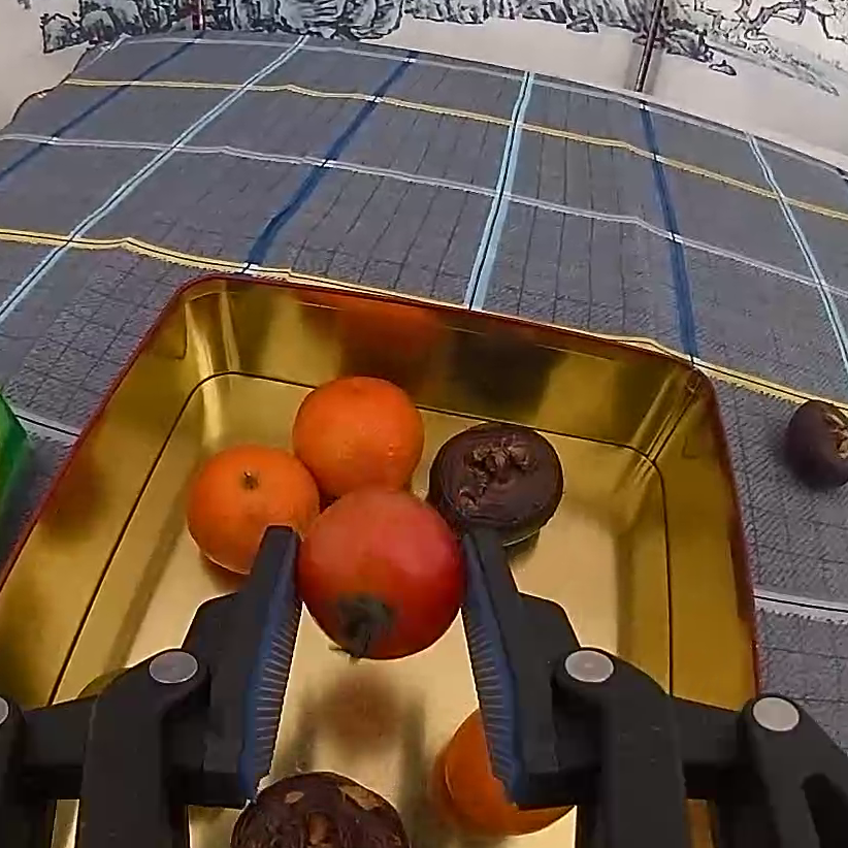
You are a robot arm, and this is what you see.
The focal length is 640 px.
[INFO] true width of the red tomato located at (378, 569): 2.8 centimeters.
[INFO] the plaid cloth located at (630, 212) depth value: 34.8 centimeters.
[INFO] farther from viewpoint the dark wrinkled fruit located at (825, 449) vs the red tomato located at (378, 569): The dark wrinkled fruit.
